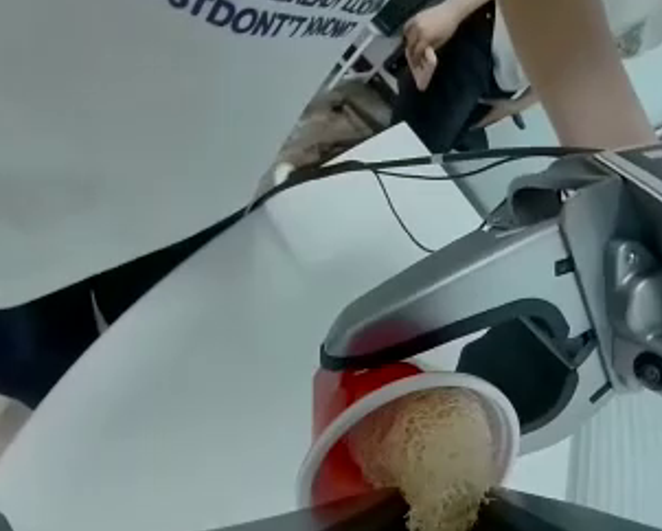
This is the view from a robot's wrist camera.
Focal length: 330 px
Can you tell how much farther the camera is from pixel (349, 374) than from pixel (248, 529)?
(A) 0.173 metres (B) 0.089 metres (C) 0.338 metres (D) 0.045 metres
D
Estimate how far from the lens pixel (619, 163) is.
(A) 0.091 metres (B) 0.184 metres
A
How far from pixel (257, 314) is pixel (240, 442)?
(A) 0.175 metres (B) 0.102 metres
B
